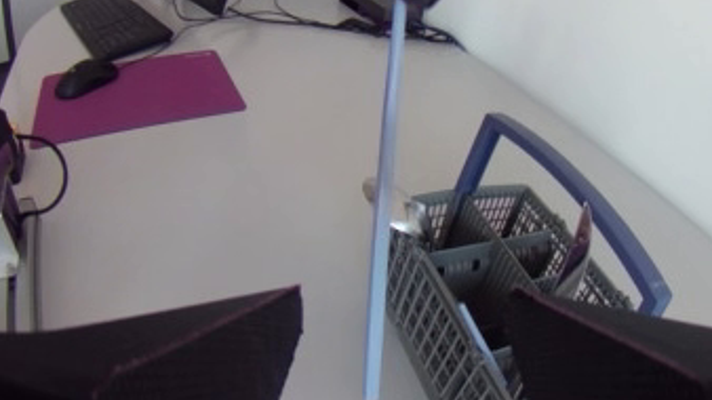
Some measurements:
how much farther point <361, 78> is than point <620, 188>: 172mm.
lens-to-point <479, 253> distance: 394mm.
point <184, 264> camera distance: 478mm.
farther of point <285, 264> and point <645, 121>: Point <645, 121>.
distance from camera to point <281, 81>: 820mm.
